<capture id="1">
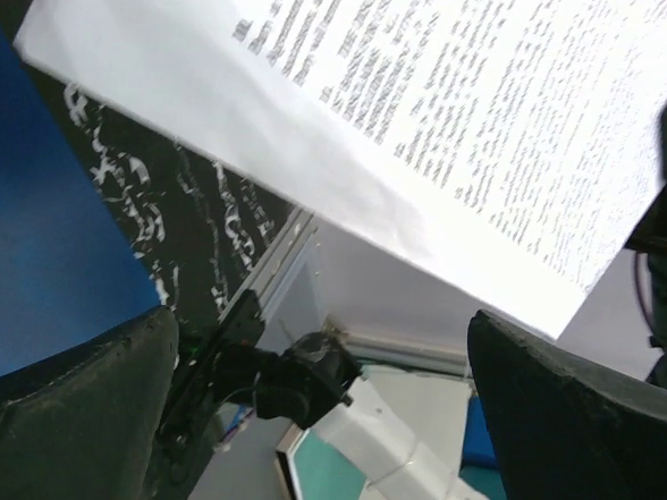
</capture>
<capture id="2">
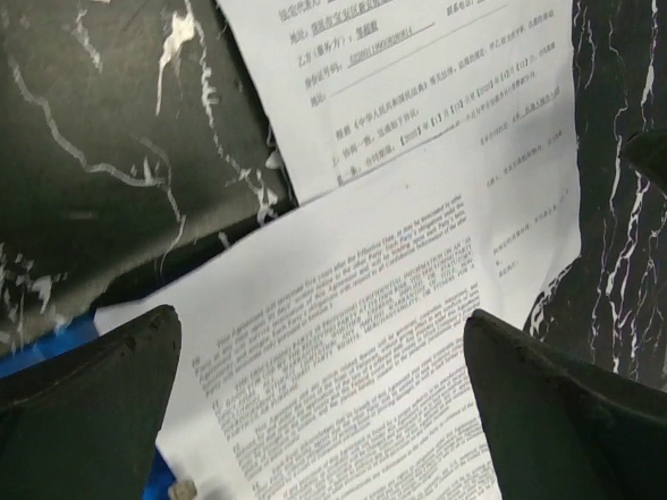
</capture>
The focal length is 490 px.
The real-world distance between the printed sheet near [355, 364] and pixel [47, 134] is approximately 18 cm.
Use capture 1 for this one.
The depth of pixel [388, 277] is 77 cm.
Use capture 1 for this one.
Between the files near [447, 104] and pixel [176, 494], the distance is 49 cm.
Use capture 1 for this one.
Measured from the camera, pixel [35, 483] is 8 cm away.
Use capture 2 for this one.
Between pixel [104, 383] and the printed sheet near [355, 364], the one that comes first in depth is pixel [104, 383].
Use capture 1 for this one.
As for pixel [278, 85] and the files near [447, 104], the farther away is the files near [447, 104].
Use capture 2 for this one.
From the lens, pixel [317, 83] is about 20 cm away.
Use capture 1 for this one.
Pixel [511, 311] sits 20 cm from the camera.
